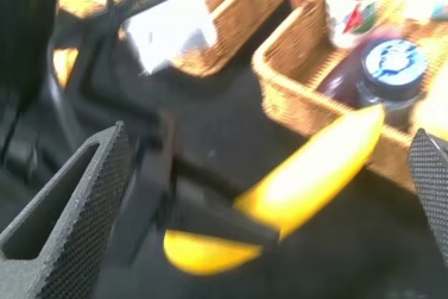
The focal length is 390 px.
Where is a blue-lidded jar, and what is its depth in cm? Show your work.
Pixel: (393, 63)
Endpoints: (363, 75), (421, 89)
Size in pixels = √((421 - 363)² + (89 - 75)²) = 60 px
Actual size ≈ 4.5 cm
Distance from the camera = focal length · actual size / size in pixels = 390 · 4.5 / 60 = 29.2 cm
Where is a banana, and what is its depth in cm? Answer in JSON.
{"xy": [283, 201], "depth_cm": 23.4}
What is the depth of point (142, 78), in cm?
48.1
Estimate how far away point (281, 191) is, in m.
0.235
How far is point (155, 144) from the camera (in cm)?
21.7
